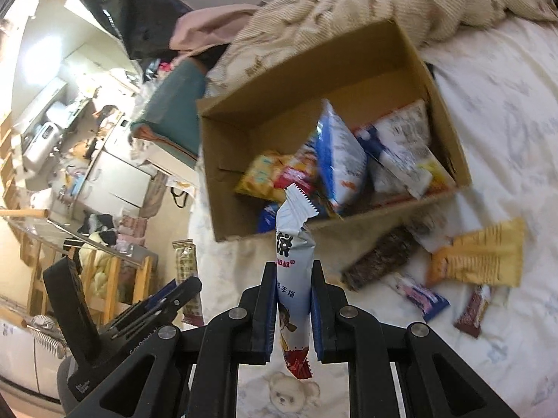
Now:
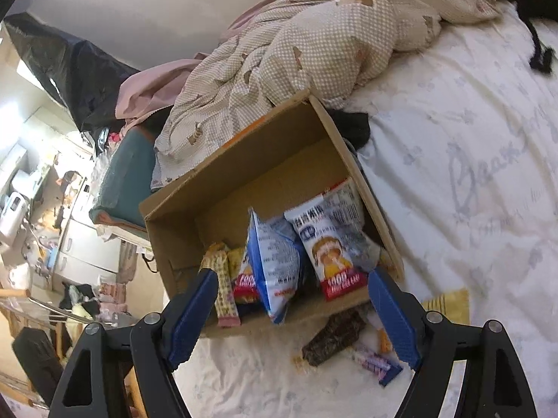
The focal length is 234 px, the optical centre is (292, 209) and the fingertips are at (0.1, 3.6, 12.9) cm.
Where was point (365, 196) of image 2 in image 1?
[437, 113]
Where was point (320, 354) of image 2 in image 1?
[364, 275]
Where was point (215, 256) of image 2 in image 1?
[266, 159]
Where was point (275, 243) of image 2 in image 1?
[347, 136]
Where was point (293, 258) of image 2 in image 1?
[361, 156]
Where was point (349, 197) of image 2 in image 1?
[418, 115]
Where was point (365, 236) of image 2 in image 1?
[429, 152]
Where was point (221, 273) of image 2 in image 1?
[272, 171]
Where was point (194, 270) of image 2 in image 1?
[238, 175]
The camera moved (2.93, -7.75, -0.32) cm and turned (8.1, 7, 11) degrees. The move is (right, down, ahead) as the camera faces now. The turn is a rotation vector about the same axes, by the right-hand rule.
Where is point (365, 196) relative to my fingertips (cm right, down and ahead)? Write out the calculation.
Same point in image 1: (437, 113)
Lens distortion: too large to triangulate
Depth ≈ 17.9 cm
Right of the camera = (x - centre x) × depth / focal length = (365 - 292) × 17.9 / 234 = 5.6 cm
Down from the camera = (y - centre y) × depth / focal length = (196 - 209) × 17.9 / 234 = -1.0 cm
From the fingertips = (right, down, depth) - fingertips = (5.6, -1.0, 17.9) - (0.1, 3.6, 12.9) = (5.5, -4.6, 5.0) cm
Is that point where the fingertips would close? no
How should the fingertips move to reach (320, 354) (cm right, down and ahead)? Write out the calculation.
Same point in image 1: (364, 275)
Lens distortion: too large to triangulate
Depth ≈ 23.0 cm
Right of the camera ≈ 3.2 cm
Down from the camera ≈ 16.7 cm
From the fingertips = (right, down, depth) - fingertips = (3.2, 16.7, 23.0) - (0.1, 3.6, 12.9) = (3.1, 13.1, 10.1) cm
Is that point where the fingertips would close? no
